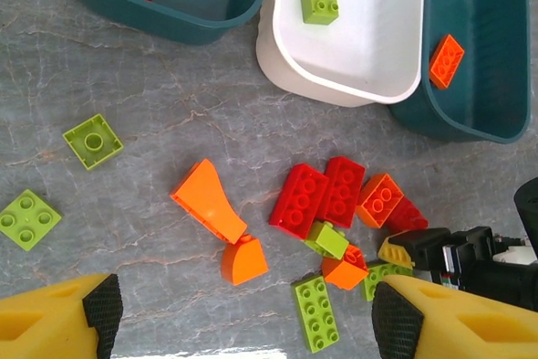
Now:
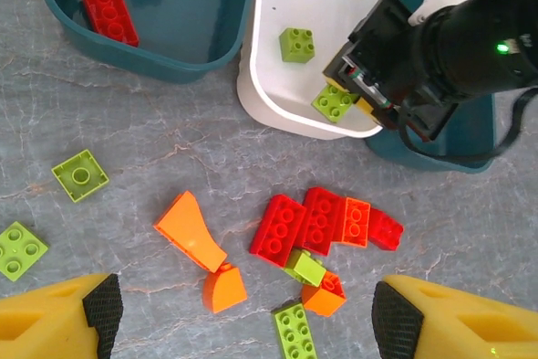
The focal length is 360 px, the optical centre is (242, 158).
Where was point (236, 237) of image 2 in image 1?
[255, 208]
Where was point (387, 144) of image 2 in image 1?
[413, 113]
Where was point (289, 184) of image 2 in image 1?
[310, 153]
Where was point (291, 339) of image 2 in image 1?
[311, 312]
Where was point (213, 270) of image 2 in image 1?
[233, 242]
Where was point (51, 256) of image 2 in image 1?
[65, 225]
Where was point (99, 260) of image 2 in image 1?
[115, 231]
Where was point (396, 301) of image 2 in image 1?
on the gripper
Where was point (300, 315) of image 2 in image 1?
[321, 288]
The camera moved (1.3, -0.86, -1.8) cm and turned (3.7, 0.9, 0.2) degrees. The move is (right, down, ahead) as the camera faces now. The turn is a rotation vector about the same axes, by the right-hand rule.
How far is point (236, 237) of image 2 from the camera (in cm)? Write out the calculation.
Same point in image 1: (255, 208)
Lens distortion: small
With the camera's turn undone = (255, 208) rotated by (-3.7, -0.9, -0.2) degrees = (250, 232)
Disparity in x = 250 - 236 = 14 px
Pixels from centre = 250 - 242 = 8 px
Depth = (focal length * move right - pixels from centre * move ahead) / disparity = (360 * 1.3 - 8 * (-1.8)) / 14 = (468 - (-14.4)) / 14 = 482.4 / 14 = 34.5 cm
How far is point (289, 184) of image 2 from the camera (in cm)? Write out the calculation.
Same point in image 1: (310, 153)
Lens distortion: small
With the camera's turn undone = (310, 153) rotated by (-3.7, -0.9, -0.2) degrees = (304, 176)
Disparity in x = 304 - 289 = 15 px
Pixels from centre = 304 - 242 = 62 px
Depth = (focal length * move right - pixels from centre * move ahead) / disparity = (360 * 1.3 - 62 * (-1.8)) / 15 = (468 - (-111.6)) / 15 = 579.6 / 15 = 38.6 cm
